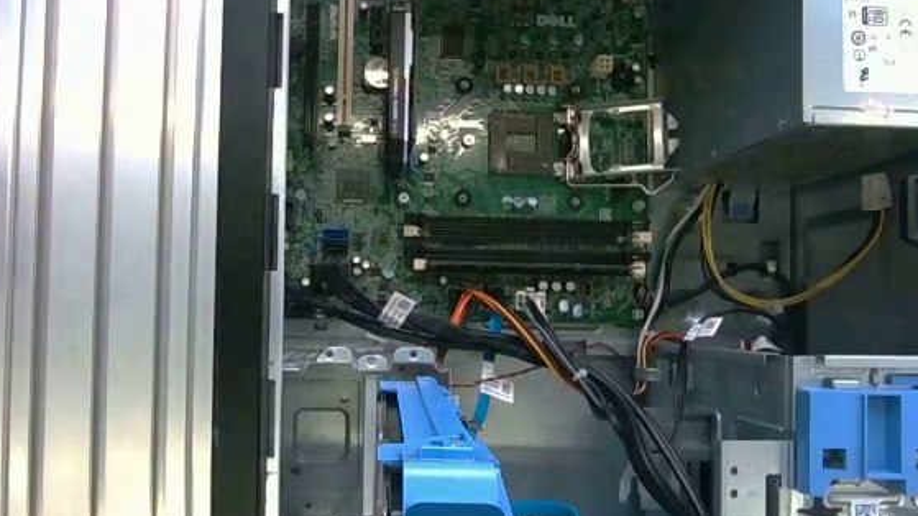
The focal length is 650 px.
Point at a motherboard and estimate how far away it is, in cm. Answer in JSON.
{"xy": [445, 74], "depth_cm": 43.0}
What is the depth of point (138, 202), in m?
0.43
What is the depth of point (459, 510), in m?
0.12
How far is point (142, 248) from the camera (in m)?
0.43
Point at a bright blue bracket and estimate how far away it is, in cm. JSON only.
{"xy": [858, 433], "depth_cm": 27.8}
